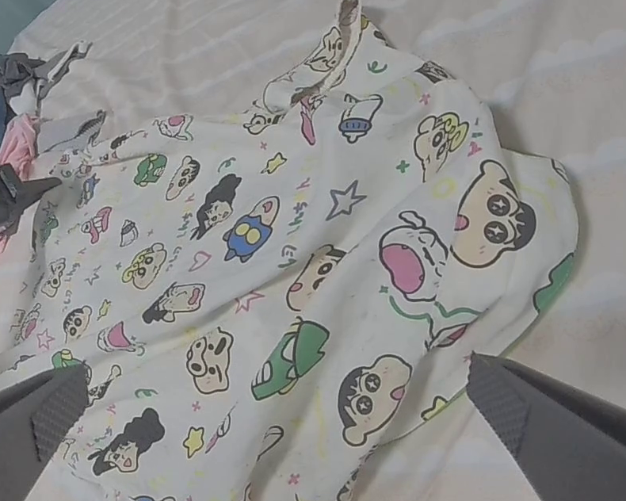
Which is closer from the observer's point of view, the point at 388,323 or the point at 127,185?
the point at 388,323

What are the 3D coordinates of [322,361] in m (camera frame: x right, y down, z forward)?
(0.006, 0.064, 0.240)

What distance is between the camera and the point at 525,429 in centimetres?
8.4

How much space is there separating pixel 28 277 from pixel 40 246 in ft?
0.207

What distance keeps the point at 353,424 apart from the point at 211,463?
88mm

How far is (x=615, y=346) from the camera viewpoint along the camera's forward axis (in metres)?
0.197

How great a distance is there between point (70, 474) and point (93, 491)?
0.123 ft

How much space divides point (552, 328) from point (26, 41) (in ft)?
5.344

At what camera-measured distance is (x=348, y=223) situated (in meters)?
0.266

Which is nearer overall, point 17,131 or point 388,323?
point 388,323

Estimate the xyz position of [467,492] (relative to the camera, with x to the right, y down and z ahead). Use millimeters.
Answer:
(86, 136, 213)

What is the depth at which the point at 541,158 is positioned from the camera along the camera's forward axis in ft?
0.709

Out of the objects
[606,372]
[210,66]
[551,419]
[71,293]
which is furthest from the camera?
[210,66]

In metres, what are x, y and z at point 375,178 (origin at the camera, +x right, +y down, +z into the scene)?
(0.041, -0.045, 0.261)

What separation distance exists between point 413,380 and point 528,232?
0.102m

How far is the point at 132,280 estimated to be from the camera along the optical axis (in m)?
0.369

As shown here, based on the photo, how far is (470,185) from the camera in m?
0.202

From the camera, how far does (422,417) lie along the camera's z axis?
9.33 inches

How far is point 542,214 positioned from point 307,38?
31.3cm

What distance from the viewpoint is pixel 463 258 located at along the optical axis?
20.1 cm

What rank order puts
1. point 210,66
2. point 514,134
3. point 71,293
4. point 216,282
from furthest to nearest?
point 210,66, point 71,293, point 216,282, point 514,134

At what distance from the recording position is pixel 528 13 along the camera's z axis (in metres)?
0.263

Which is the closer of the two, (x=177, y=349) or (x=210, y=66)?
(x=177, y=349)
